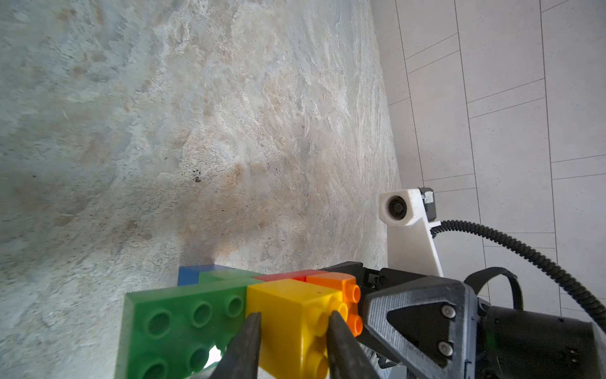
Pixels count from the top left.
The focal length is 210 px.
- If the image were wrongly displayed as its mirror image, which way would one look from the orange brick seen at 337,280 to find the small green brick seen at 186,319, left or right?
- Right
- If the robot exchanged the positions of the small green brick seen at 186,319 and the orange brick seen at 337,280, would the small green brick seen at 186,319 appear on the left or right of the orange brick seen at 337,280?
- Right
